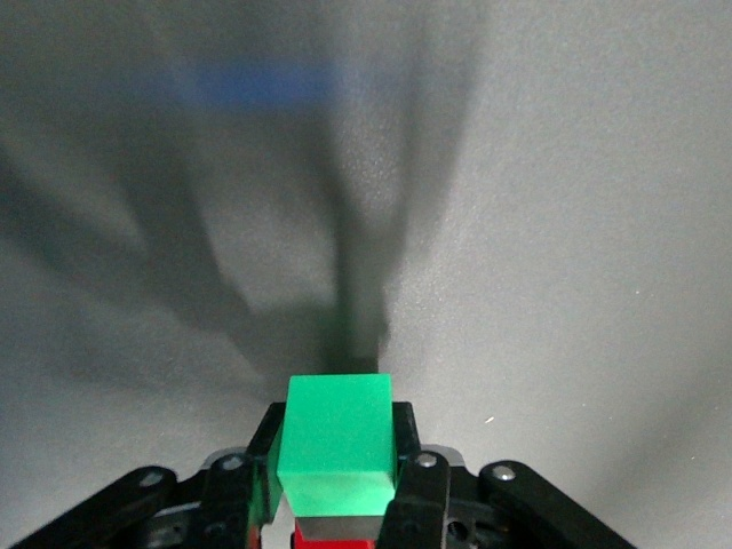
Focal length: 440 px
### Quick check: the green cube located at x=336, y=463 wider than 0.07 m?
No.

